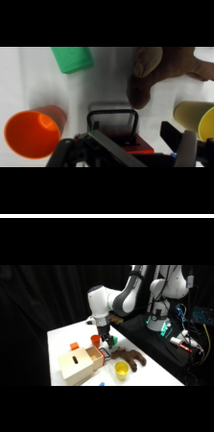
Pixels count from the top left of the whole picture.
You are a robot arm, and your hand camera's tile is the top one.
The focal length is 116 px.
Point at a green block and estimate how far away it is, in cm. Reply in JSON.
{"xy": [73, 58], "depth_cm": 18.5}
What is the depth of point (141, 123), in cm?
27.6
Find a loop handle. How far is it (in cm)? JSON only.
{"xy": [113, 121], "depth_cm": 26.8}
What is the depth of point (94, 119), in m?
0.262
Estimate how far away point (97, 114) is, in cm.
24.5
